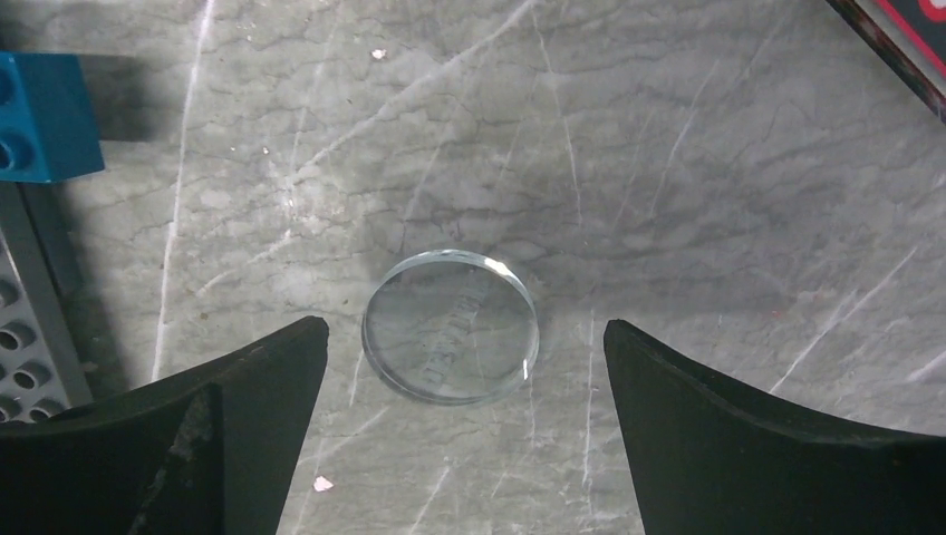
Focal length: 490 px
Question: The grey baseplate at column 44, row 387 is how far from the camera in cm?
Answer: 16.9 centimetres

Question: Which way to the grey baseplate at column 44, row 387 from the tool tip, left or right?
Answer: Left

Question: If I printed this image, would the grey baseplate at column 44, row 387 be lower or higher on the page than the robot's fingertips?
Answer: Lower

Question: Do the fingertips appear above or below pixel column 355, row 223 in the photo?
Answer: Below

